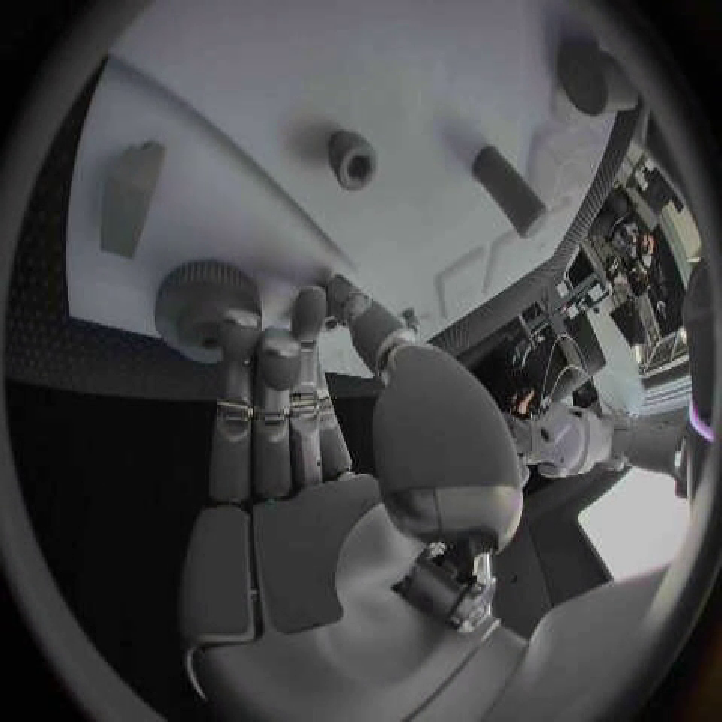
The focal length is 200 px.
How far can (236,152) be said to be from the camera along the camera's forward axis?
1.92 inches

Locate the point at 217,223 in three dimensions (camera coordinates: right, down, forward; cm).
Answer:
(-5.7, -4.5, 6.5)

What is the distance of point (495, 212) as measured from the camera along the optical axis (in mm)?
113

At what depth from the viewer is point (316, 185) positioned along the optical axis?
0.202 feet

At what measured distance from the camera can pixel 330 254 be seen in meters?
0.108

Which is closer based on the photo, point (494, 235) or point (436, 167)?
point (436, 167)

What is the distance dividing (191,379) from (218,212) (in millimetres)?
146

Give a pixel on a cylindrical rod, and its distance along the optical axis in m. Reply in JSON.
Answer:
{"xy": [510, 191], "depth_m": 0.058}

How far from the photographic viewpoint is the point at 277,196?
69 mm

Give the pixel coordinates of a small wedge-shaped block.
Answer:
[131,197]

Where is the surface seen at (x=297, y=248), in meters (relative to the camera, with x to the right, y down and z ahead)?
(-0.030, -0.046, 0.096)

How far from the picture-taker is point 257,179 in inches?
2.37

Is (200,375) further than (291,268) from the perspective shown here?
Yes

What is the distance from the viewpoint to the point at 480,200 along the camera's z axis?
3.91 inches

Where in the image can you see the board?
(301, 91)

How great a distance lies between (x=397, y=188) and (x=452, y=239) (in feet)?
0.249

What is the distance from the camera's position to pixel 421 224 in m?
0.101

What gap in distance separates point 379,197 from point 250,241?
0.197 feet

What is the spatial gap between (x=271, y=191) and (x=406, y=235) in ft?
0.244

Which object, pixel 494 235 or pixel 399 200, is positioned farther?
pixel 494 235
